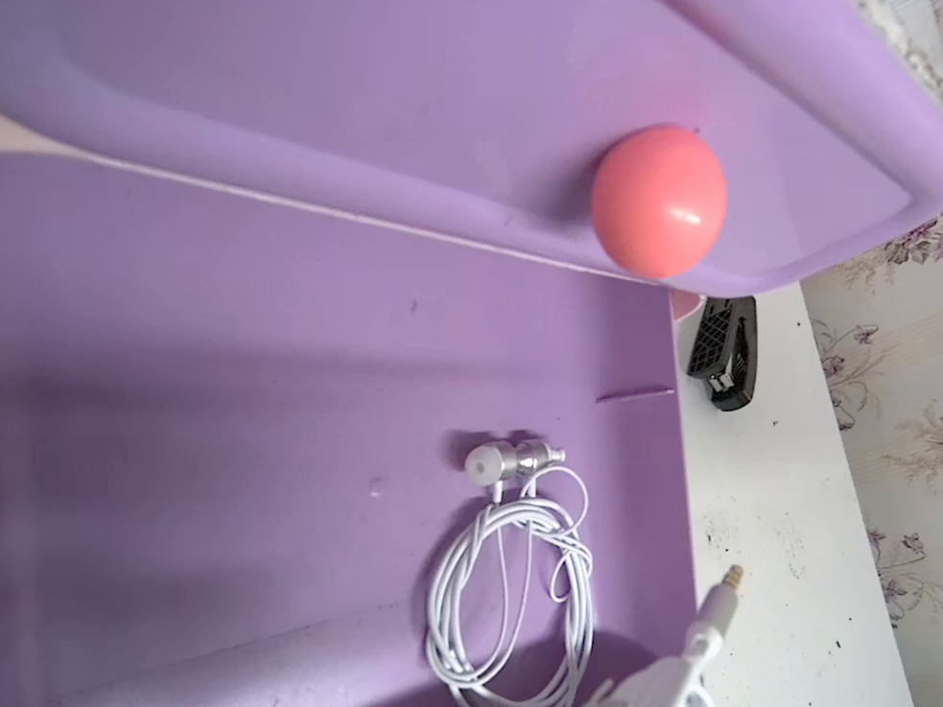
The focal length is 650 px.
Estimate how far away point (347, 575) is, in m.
0.18
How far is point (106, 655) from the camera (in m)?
0.14
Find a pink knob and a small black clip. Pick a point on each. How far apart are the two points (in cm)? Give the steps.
Pink knob: at (660, 186), depth ≈ 10.1 cm
Small black clip: at (724, 346), depth ≈ 47.5 cm
Difference across the image ≈ 11.2 cm
Depth difference = 47.5 - 10.1 = 37.4 cm
Distance = sqrt(difference across the image^2 + depth difference^2) = sqrt(11.2^2 + 37.4^2) = 39.0 cm
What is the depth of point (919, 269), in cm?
67.8
